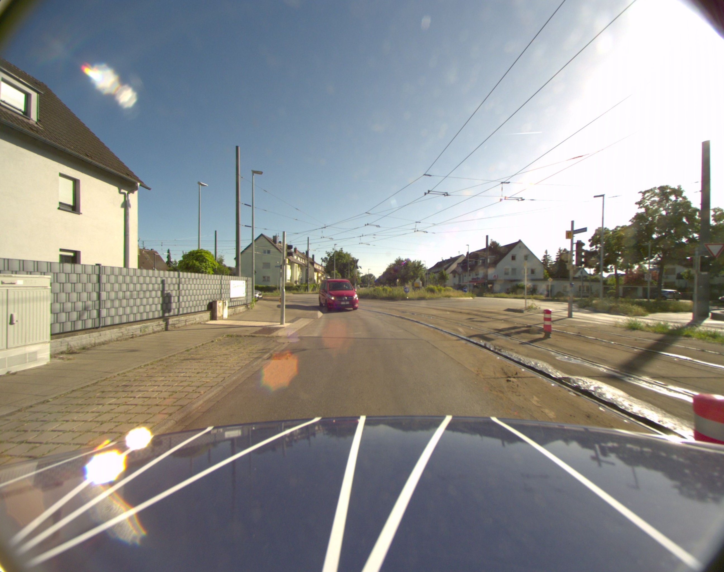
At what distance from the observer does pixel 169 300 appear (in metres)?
8.07

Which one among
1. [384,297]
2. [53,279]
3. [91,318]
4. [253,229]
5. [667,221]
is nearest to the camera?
[53,279]

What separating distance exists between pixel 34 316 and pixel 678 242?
4725 cm

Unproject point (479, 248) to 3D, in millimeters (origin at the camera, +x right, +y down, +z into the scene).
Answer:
(32273, -11190, 70696)

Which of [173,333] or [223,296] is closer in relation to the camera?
[173,333]

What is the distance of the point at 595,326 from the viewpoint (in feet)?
32.5

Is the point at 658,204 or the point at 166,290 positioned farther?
the point at 658,204

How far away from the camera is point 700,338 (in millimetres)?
7462

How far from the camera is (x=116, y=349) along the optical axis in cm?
612

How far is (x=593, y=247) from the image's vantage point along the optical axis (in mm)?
40705

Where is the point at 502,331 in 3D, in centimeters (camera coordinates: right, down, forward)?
(490, 150, 896)

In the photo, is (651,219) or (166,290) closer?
(166,290)

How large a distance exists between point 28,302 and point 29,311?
6.1 inches

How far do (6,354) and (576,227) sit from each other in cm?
1718

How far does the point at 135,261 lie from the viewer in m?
13.1

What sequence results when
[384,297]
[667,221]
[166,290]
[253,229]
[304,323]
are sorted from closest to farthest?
[166,290]
[304,323]
[253,229]
[384,297]
[667,221]

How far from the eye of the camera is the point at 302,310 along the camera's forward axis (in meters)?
14.8

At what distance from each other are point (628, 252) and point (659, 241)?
9.41 ft

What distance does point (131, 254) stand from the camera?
1295 cm

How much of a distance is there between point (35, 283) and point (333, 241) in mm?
23731

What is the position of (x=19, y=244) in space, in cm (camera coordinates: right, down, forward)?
(-1181, -151, 872)

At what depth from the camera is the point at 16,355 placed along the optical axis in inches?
161

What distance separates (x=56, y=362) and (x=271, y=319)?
22.5 ft
